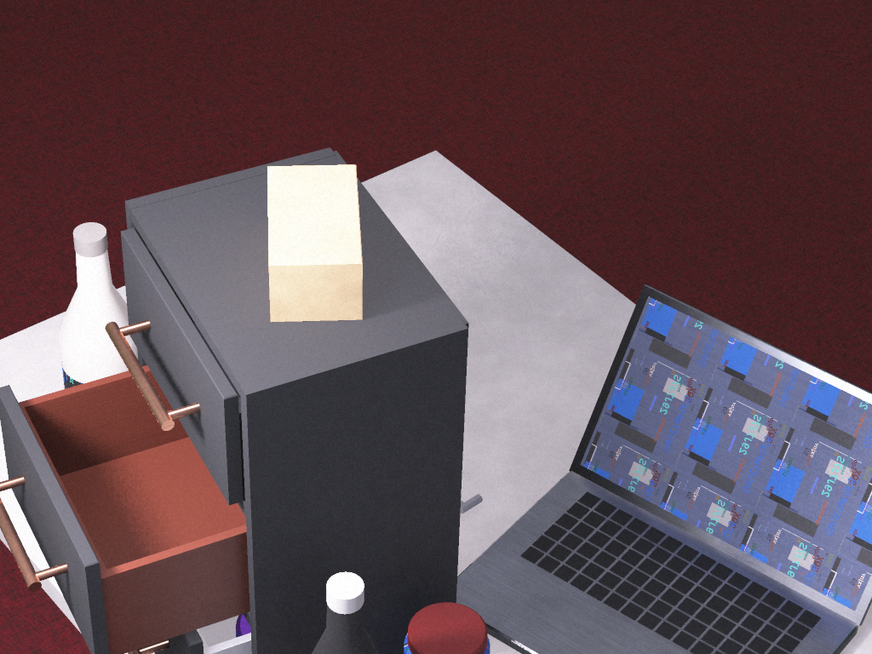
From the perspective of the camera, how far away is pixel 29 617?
2.938m

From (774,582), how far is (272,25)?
2252 millimetres

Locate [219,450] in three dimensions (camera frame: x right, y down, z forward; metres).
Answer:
(-0.171, 0.098, 1.730)

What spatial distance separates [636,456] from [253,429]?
0.564 metres

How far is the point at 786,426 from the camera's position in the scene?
205.6 cm

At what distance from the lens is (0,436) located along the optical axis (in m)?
2.204

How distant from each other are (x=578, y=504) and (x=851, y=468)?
10.69 inches

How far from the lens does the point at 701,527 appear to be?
2.100 m

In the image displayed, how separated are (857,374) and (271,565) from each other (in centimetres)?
176.0

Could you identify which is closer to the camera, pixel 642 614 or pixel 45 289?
pixel 642 614

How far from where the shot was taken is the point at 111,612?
176.5 cm

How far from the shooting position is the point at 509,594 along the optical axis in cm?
204.0

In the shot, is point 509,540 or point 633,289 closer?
point 509,540

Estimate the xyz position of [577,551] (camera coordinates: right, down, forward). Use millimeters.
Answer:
(135, 213, 2084)

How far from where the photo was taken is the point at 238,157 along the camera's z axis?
3749 mm

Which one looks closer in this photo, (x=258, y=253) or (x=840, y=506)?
(x=258, y=253)

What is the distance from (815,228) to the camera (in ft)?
11.933
